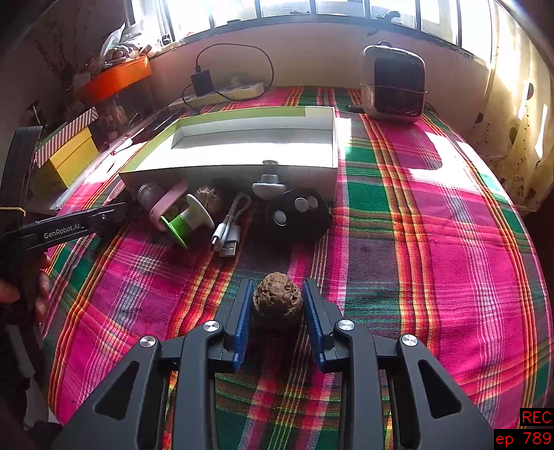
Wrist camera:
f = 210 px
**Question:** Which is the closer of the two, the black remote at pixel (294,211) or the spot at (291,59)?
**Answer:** The black remote at pixel (294,211).

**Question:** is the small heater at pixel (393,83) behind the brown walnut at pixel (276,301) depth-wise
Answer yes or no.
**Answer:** Yes.

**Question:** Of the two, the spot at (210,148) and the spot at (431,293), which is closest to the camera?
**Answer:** The spot at (431,293).

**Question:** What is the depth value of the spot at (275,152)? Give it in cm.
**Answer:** 23.5 centimeters.

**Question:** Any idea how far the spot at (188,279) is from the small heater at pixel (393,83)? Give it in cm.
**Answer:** 37.1 centimeters.

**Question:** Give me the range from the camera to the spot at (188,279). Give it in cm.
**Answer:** 14.3 centimeters.

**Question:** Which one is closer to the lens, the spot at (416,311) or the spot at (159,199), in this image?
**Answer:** The spot at (416,311).

